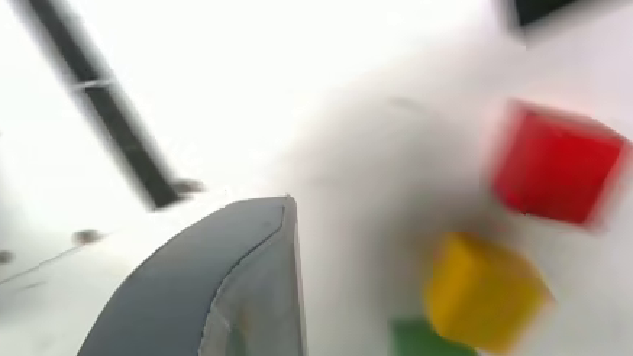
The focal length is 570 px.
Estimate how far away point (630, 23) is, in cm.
24.2
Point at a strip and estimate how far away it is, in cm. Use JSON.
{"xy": [77, 60], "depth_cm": 25.6}
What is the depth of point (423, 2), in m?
0.240
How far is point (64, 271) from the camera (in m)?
0.309
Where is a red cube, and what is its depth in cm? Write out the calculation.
Location: (556, 162)
Opposite edges: (500, 151), (617, 182)
Apparent span = √((617 − 500)² + (182 − 151)²) = 121 px
Actual span ≈ 5.1 cm
Depth = focal length × actual span ÷ apparent span = 570 × 5.1 ÷ 121 = 24.0 cm
